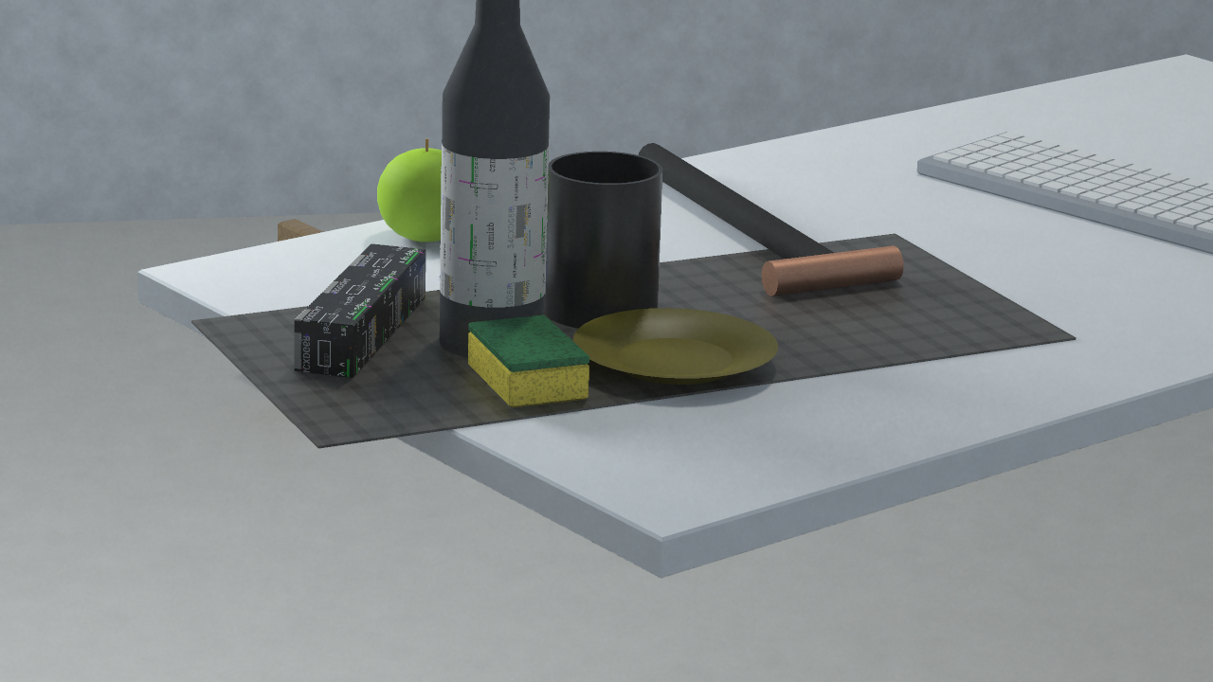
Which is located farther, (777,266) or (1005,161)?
(1005,161)

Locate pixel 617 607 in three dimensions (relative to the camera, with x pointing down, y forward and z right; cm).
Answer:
(32.3, 381.5, 1.3)

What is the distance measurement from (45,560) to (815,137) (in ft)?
4.797

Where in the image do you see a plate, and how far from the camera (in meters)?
(676, 345), 2.282 meters

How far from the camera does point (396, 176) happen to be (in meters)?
2.475

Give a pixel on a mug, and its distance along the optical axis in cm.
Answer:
[602, 235], 229.4 cm

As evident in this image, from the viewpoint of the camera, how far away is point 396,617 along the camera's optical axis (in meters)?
3.771

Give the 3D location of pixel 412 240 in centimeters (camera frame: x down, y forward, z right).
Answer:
(-8.0, 250.1, -15.4)

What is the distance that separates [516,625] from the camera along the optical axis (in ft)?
12.332

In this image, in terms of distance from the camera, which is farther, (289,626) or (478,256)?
(289,626)

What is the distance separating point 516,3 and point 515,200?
0.138 meters

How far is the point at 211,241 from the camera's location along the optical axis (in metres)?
5.094

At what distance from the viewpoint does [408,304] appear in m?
2.331

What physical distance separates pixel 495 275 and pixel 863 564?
5.919ft

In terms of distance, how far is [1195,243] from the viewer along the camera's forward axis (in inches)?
100.22

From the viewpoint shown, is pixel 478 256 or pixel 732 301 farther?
pixel 732 301

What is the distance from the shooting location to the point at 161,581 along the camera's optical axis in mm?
3848

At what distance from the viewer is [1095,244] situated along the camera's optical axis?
255.3 cm

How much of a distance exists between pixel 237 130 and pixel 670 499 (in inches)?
127.39
